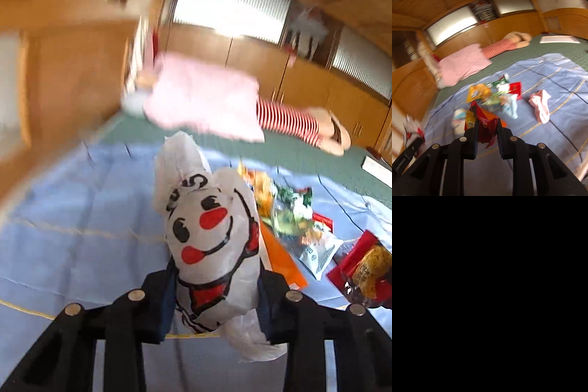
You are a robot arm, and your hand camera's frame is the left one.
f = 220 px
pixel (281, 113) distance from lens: 1006 millimetres
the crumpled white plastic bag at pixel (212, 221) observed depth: 100 millimetres
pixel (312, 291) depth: 292 millimetres
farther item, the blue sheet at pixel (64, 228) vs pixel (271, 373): The blue sheet at pixel (64, 228)
